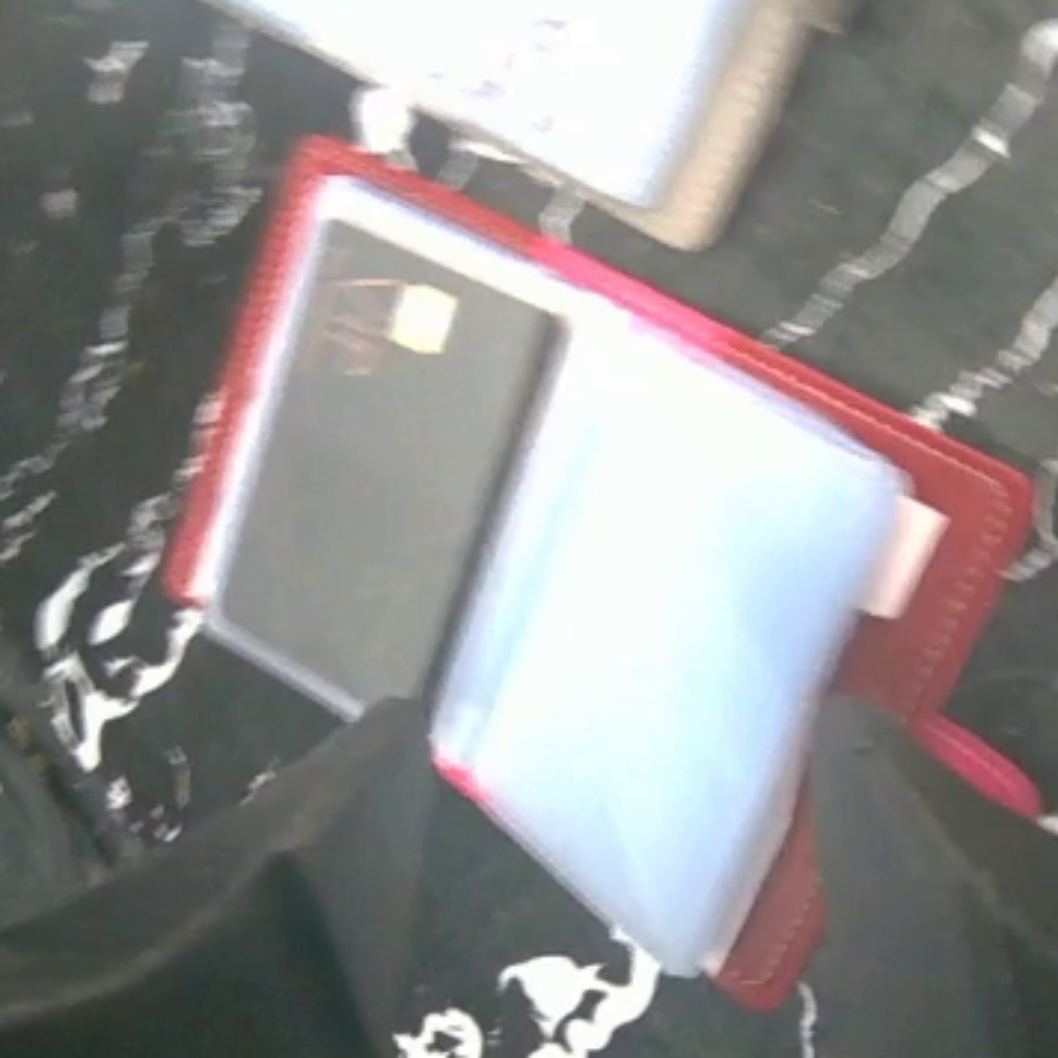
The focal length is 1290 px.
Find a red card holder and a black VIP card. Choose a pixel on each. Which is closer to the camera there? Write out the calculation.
Red card holder: pixel (907, 649), depth ≈ 20.0 cm
Black VIP card: pixel (399, 396), depth ≈ 23.8 cm
Depths: 20.0 < 23.8
Answer: red card holder
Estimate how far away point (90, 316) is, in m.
0.302
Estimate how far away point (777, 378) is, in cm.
21.2
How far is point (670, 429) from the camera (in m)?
0.209
